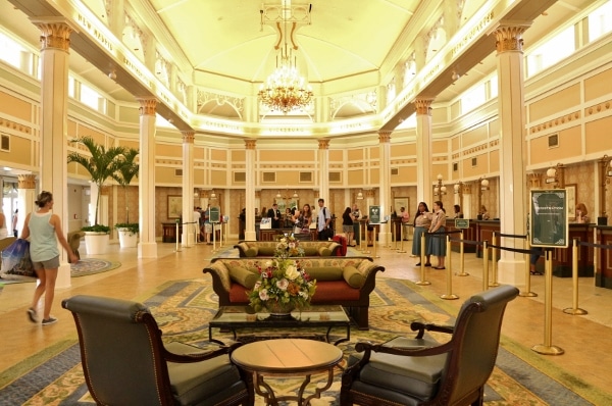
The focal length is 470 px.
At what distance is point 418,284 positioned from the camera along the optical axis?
8562 millimetres

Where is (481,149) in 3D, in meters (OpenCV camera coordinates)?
(6.37, -1.94, 17.20)

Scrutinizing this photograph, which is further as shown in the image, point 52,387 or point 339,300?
point 339,300

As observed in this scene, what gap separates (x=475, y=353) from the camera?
8.96 ft

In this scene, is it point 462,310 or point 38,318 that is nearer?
point 462,310

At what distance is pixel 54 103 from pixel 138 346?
22.8ft

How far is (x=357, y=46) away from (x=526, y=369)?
15.0 meters

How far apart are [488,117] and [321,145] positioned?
7191 millimetres

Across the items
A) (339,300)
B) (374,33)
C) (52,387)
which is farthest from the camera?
(374,33)

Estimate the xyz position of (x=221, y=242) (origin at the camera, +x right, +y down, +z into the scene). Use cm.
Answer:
(-330, 154, 1861)

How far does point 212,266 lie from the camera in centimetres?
568

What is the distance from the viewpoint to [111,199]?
65.3 ft

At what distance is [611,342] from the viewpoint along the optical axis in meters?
4.86

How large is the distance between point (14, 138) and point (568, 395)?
13.7 meters

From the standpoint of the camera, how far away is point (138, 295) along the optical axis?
7.58 meters

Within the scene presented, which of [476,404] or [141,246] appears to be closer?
[476,404]

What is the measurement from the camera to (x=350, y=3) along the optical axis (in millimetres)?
13836

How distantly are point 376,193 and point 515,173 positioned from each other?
1510cm

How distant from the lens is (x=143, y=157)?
13.3 meters

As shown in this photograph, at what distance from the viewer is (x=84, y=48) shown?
30.4 ft

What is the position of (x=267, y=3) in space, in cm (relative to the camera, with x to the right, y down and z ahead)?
(-114, -596, 1420)

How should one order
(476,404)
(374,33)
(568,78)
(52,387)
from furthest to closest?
1. (374,33)
2. (568,78)
3. (52,387)
4. (476,404)

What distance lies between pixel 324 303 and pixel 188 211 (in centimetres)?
1336
